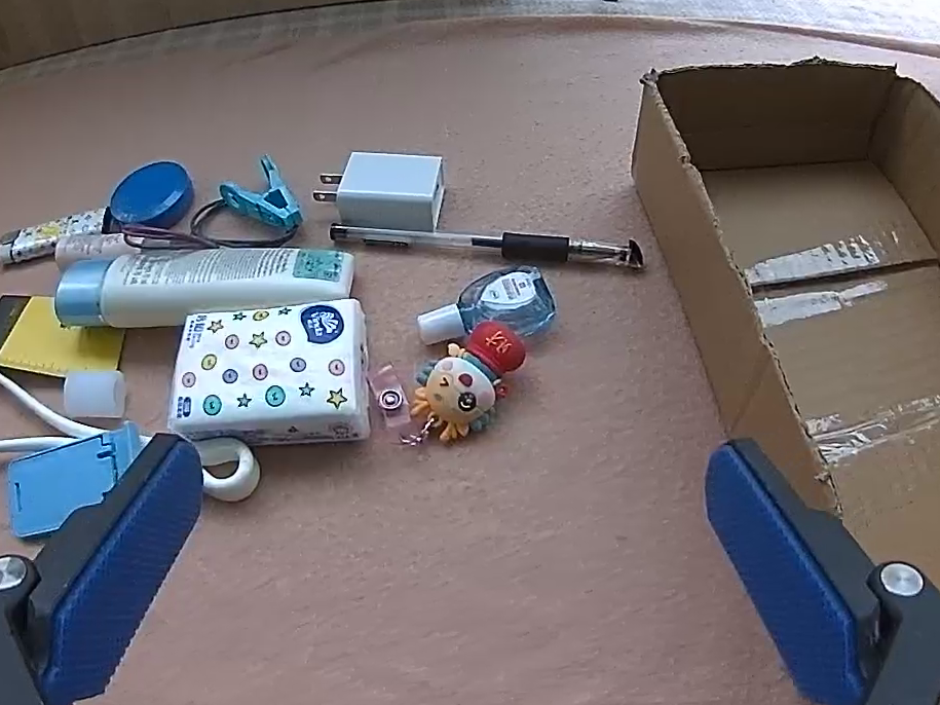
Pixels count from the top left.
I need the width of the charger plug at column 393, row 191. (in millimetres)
Roughly 37mm.
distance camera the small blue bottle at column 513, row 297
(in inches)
It's 10in away.
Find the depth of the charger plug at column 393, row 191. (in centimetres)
30cm.
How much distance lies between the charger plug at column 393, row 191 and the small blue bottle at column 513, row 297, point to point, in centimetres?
Straight line: 8cm.
